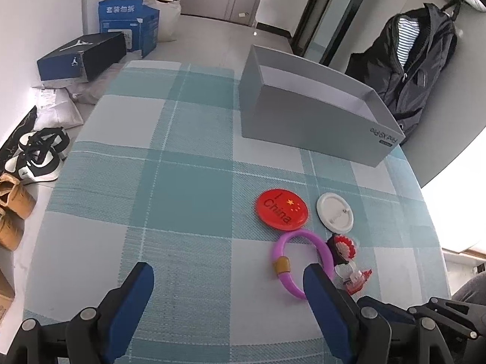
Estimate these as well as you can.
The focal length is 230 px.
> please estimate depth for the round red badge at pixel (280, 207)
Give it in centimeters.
It's 17.6 centimeters away.
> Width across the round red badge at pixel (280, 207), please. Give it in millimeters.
Somewhere near 42 millimeters.
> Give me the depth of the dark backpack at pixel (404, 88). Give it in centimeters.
34.1 centimeters or so.
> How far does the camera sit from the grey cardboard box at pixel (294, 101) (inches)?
Close to 7.0 inches.
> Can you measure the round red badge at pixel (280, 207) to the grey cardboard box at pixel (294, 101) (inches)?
Looks like 3.7 inches.
